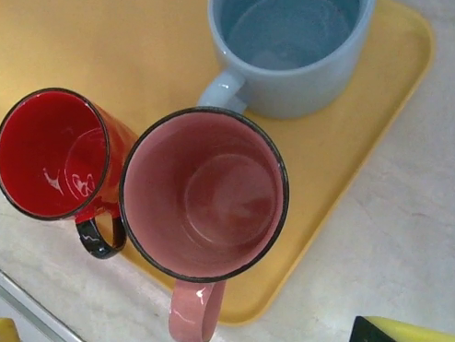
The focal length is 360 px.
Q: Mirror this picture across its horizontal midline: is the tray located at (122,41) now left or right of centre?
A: Left.
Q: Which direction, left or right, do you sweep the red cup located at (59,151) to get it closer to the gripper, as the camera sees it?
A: Right.
